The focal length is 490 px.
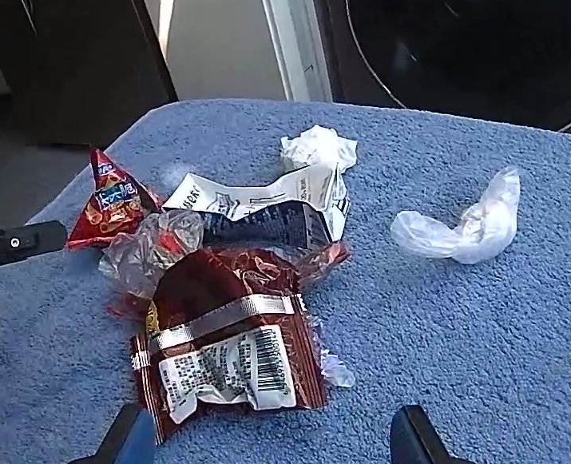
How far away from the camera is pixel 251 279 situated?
0.833 ft

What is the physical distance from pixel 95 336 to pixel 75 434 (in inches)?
3.06

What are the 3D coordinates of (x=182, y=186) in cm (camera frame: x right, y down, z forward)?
(-7.8, -3.5, 36.8)

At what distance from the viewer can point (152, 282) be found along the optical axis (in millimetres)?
285

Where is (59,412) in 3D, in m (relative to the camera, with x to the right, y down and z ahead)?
(-0.148, 0.115, 0.281)

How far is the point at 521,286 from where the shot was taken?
0.919 ft

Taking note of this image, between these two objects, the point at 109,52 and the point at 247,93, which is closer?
the point at 247,93

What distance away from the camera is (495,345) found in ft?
0.836

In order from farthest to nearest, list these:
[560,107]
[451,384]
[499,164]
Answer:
1. [560,107]
2. [499,164]
3. [451,384]

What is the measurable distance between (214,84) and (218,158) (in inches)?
26.62

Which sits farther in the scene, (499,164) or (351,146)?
(351,146)

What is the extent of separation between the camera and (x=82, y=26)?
4.039 ft

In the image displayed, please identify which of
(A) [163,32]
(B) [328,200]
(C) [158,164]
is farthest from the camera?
(A) [163,32]

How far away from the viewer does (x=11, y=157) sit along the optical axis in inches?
77.59

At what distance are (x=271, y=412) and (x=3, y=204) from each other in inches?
70.04

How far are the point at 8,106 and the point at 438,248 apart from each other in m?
2.976

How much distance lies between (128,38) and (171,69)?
18.7 cm

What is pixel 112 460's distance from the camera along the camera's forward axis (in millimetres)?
86

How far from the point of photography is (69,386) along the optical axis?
11.65 inches

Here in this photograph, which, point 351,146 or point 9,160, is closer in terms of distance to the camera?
point 351,146

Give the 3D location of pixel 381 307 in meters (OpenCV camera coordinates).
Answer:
(0.058, 0.045, 0.293)

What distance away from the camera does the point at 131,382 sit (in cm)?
28.5

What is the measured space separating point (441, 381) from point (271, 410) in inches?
3.68
